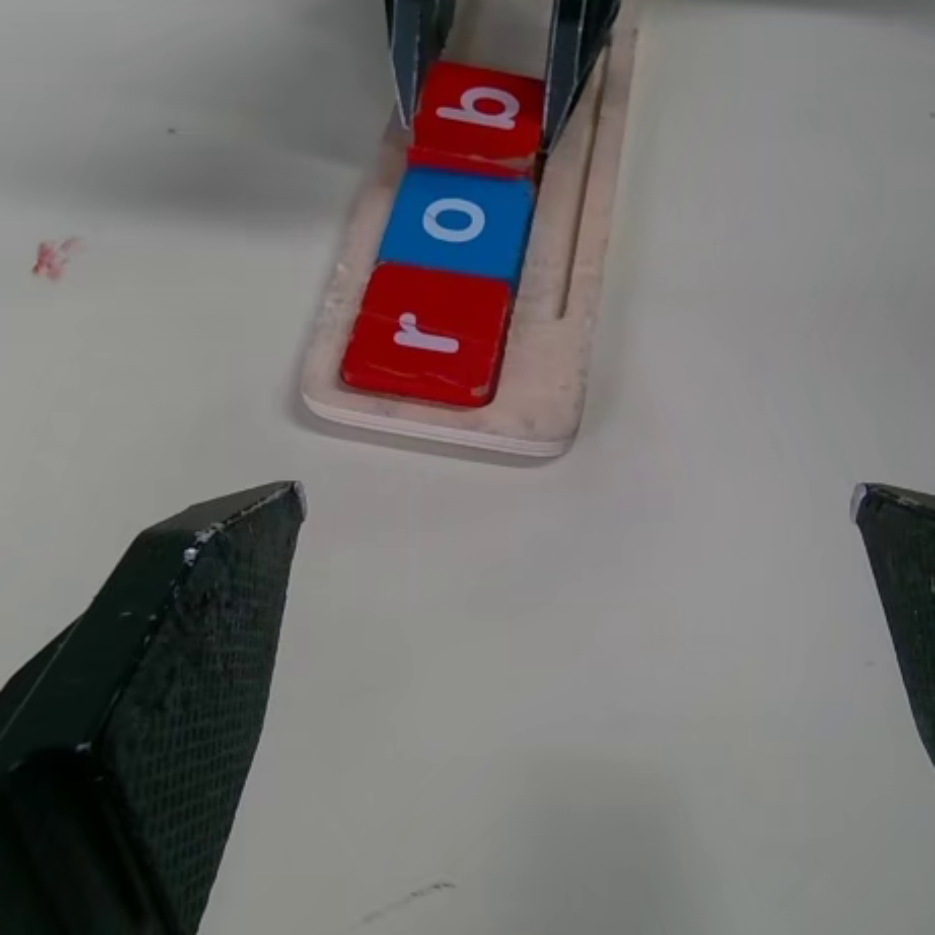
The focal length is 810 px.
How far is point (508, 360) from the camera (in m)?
0.169
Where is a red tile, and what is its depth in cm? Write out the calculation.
Position in the image: (479, 114)
Edges: (419, 112), (541, 132)
Size in the image = √((541 - 419)² + (132 - 112)²) = 124 px
Physical size ≈ 3.0 cm
Distance from the camera = focal length × physical size / size in the image = 810 × 3.0 / 124 = 19.6 cm
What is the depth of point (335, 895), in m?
0.122
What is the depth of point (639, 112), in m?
0.214
